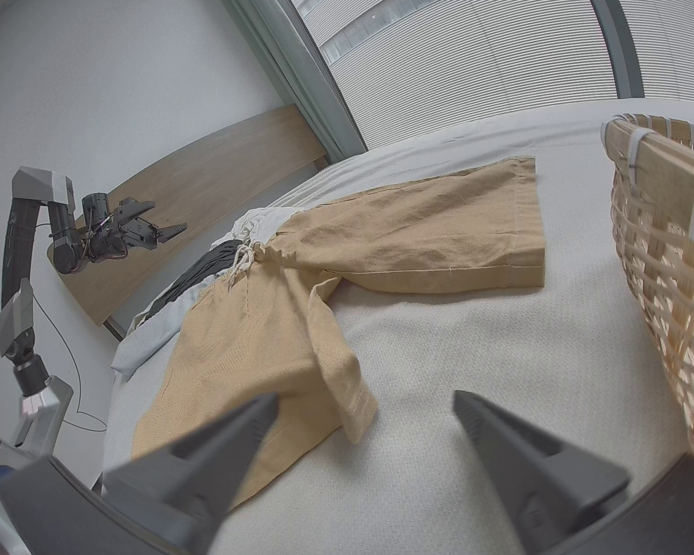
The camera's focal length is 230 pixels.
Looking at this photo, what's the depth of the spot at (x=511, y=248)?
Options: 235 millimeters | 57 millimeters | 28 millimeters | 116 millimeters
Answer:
116 millimeters
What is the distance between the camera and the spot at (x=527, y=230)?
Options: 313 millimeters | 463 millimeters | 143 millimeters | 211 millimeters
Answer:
143 millimeters
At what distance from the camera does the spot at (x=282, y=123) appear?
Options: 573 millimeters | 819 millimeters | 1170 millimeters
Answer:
1170 millimeters
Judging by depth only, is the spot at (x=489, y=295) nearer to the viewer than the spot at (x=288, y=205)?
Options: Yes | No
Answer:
Yes
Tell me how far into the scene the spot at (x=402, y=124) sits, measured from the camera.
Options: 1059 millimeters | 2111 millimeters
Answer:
1059 millimeters
